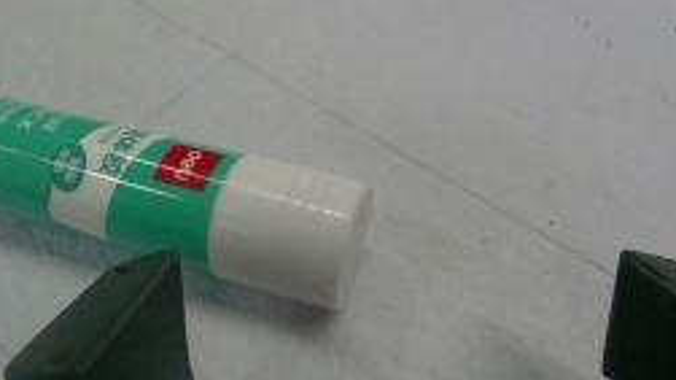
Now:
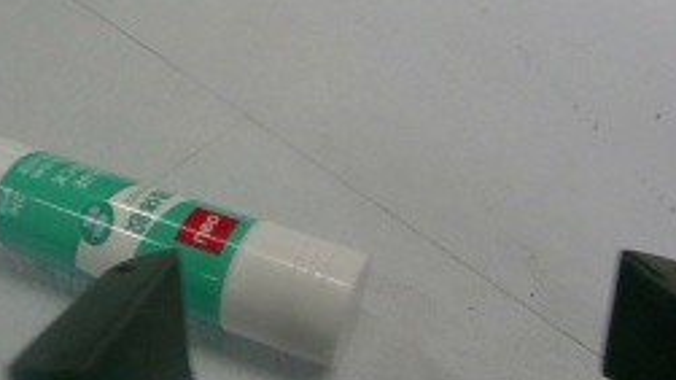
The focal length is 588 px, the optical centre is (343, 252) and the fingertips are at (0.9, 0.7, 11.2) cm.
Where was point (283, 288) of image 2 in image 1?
[275, 224]
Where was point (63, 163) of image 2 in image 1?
[28, 107]
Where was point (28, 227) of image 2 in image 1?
out of view
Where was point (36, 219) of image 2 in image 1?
[1, 168]
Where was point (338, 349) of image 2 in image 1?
[341, 290]
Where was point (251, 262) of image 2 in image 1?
[238, 198]
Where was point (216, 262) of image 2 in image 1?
[200, 201]
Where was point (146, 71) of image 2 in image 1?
[120, 15]
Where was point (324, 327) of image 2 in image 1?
[323, 265]
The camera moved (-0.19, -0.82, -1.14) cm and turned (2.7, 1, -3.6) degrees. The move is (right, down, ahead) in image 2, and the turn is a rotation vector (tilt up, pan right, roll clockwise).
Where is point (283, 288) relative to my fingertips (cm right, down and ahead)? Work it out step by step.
Match in image 1: (275, 224)
Lens distortion: small
Without the rotation = (275, 224) rotated by (-2.7, -1, 3.6) degrees = (266, 247)
Parallax in y = 247 - 288 = -41 px
Pixels from centre = 247 - 252 = -5 px
Depth = (focal length * move down - pixels from centre * move ahead) / parallax = (588 * (-0.82) - (-5) * (-1.14)) / (-41) = (-482.16 - 5.7) / (-41) = -487.86 / (-41) = 11.9 cm
Right of the camera = (x - centre x) * depth / focal length = (283 - 343) * 11.9 / 588 = -1.2 cm
Down from the camera = (y - centre y) * depth / focal length = (288 - 252) * 11.9 / 588 = 0.7 cm
Offset = (right, down, depth) - fingertips = (-1.2, 0.7, 11.9) - (0.9, 0.7, 11.2) = (-2.1, 0.0, 0.7) cm
Would closing now pinch that exact spot? maybe
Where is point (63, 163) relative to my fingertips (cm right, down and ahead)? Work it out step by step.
Match in image 1: (28, 107)
Lens distortion: small
Without the rotation = (28, 107) rotated by (-2.7, -1, 3.6) degrees = (27, 115)
Parallax in y = 115 - 163 = -48 px
Pixels from centre = 115 - 252 = -137 px
Depth = (focal length * move down - pixels from centre * move ahead) / parallax = (588 * (-0.82) - (-137) * (-1.14)) / (-48) = (-482.16 - 156.18) / (-48) = -638.34 / (-48) = 13.3 cm
Right of the camera = (x - centre x) * depth / focal length = (63 - 343) * 13.3 / 588 = -6.3 cm
Down from the camera = (y - centre y) * depth / focal length = (163 - 252) * 13.3 / 588 = -2.0 cm
Offset = (right, down, depth) - fingertips = (-6.3, -2.0, 13.3) - (0.9, 0.7, 11.2) = (-7.2, -2.7, 2.1) cm
Would closing now pinch that exact spot? no
